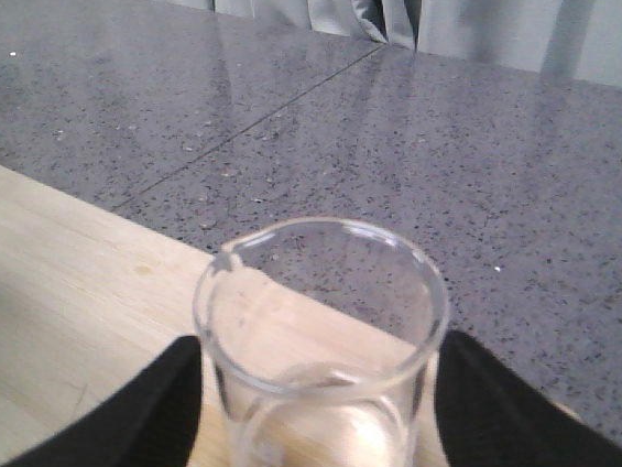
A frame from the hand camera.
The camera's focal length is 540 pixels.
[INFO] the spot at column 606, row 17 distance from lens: 398 mm
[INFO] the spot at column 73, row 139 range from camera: 327 mm
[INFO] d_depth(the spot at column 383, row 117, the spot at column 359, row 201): 82 mm
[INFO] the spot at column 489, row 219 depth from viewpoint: 258 mm
